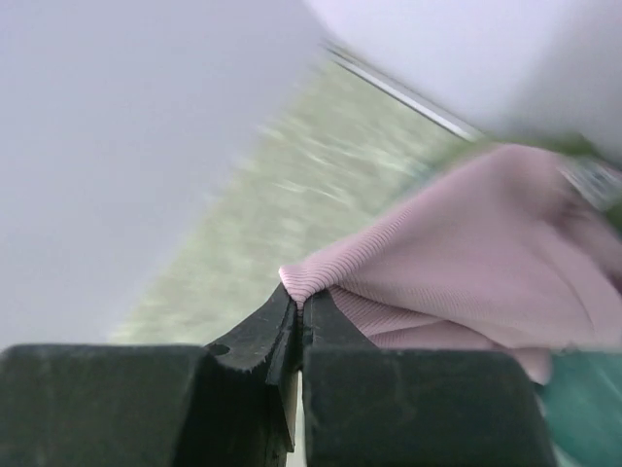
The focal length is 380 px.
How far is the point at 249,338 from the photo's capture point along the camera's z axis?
0.082 metres

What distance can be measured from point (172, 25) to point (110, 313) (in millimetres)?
556

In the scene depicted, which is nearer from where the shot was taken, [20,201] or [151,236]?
[20,201]

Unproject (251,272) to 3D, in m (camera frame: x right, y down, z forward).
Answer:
(-0.114, 0.069, 0.646)

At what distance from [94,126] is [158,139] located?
9.2 cm

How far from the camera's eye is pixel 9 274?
58.8 cm

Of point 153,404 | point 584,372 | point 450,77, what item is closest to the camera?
point 153,404

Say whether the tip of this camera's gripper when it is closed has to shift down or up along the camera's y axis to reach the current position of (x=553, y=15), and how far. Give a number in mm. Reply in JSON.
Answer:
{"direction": "up", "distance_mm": 164}

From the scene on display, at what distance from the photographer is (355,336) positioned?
0.084 m

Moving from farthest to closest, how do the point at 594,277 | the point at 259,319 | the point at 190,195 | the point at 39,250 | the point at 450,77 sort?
the point at 190,195 > the point at 39,250 > the point at 450,77 > the point at 594,277 > the point at 259,319

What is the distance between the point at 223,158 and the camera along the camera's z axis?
2.266 ft

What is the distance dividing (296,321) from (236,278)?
0.581m

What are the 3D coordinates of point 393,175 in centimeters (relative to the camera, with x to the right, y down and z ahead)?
(10.8, -8.2, 55.7)

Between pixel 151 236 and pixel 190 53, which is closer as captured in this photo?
pixel 190 53

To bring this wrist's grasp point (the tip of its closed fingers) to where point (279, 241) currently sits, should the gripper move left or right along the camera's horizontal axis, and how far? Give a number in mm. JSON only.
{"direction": "left", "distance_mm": 60}

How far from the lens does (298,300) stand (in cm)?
11.0

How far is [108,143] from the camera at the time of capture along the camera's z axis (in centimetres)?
55.2

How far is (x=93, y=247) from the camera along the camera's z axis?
64.7 centimetres

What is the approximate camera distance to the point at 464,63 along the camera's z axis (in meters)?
0.403

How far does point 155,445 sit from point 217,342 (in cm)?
5.0

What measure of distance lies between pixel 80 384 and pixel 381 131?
0.590 meters

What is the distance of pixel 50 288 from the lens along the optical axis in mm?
646

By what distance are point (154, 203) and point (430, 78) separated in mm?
488

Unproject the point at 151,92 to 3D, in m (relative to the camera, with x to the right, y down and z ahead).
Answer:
(-0.240, -0.199, 0.544)

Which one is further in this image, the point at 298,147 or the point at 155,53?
the point at 298,147

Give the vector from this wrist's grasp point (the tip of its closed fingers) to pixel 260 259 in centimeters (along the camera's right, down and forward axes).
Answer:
(-9.2, 2.8, 49.4)

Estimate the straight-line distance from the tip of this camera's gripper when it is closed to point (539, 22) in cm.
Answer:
26.3
